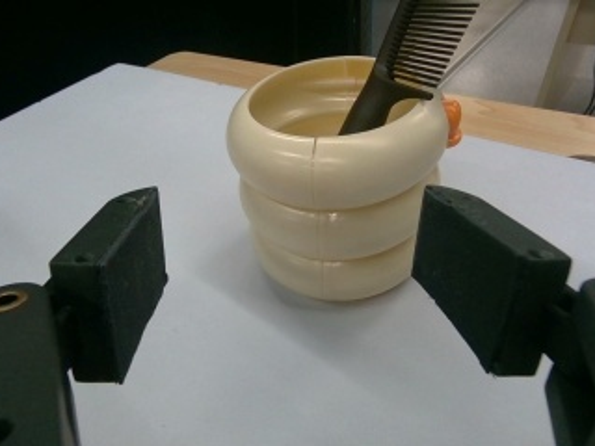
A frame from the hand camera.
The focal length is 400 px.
shallower of point (129,246) and point (367,311):
point (129,246)
point (47,177) z distance from camera (millimeters):
343
estimated 3D distance, point (367,311) to point (47,177) (millimeters):
304
farther from camera (point (298,357) vs point (220,235)):
point (220,235)
viewer distance to point (330,374) (millimeters):
190
point (542,95) distance to camera (millimeters):
1366
point-to-point distance point (220,235)–point (129,246) (millimeters):
188
